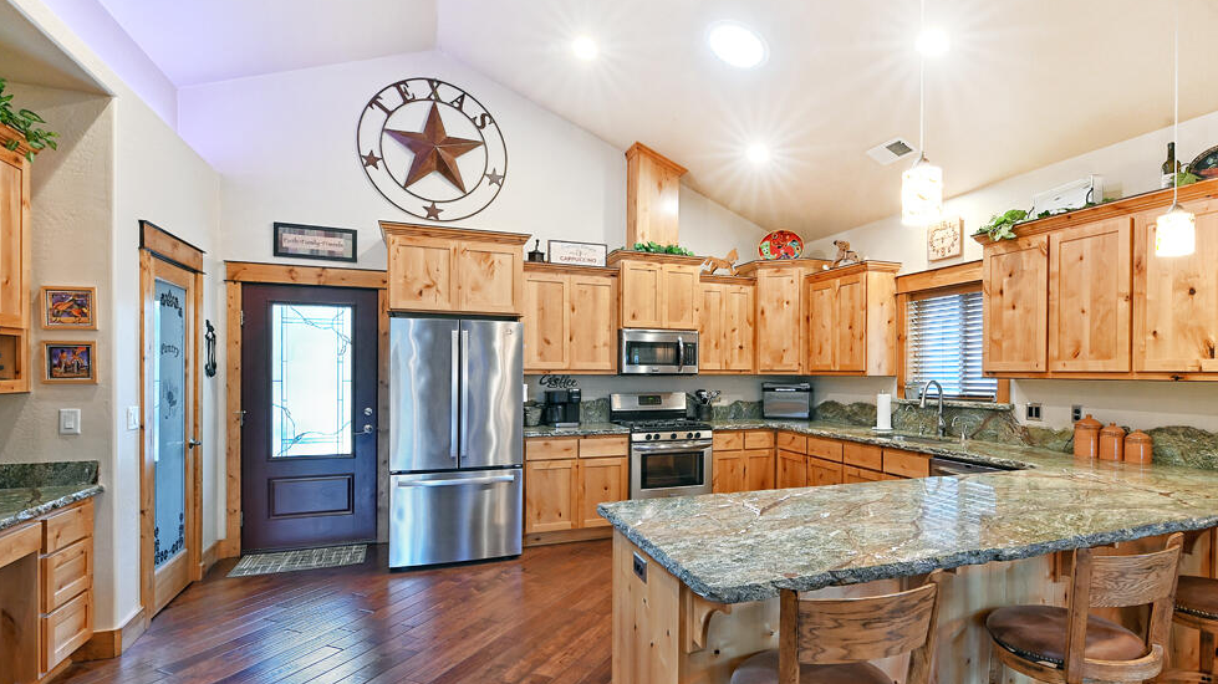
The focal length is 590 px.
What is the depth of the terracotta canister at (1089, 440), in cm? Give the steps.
Opposite edges: (1089, 414), (1084, 458)
Real size ≈ 25.6 cm
Apparent size = √((1089 - 1084)² + (458 - 414)²) = 44 px
Distance = focal length × real size / apparent size = 590 × 25.6 / 44 = 343.3 cm
